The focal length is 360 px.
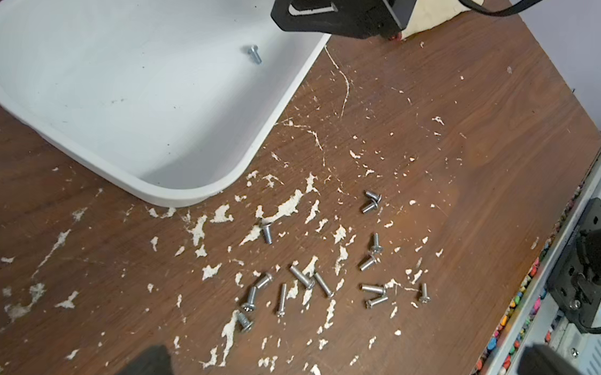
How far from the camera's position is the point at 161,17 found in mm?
320

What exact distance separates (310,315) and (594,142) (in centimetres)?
56.9

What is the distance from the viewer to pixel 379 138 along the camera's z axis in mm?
374

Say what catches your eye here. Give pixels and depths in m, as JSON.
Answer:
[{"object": "dozen screws", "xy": [299, 275], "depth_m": 0.296}]

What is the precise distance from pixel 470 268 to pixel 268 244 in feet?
0.721

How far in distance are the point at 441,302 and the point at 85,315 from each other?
0.288m

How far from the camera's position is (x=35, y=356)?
234 millimetres

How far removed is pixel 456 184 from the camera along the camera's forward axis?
0.397 meters

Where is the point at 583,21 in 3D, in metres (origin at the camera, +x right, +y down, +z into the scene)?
(0.481, -0.264, 0.540)

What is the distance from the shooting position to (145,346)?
0.253m

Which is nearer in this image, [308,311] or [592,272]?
[308,311]

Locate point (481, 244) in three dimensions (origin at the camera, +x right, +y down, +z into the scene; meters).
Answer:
(0.203, 0.059, 0.385)

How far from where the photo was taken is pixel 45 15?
247mm

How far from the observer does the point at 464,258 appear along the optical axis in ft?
1.216

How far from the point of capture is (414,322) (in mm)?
327

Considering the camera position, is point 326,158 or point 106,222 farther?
point 326,158

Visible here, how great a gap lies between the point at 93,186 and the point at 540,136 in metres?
0.548

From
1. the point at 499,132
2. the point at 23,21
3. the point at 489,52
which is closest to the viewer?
the point at 23,21
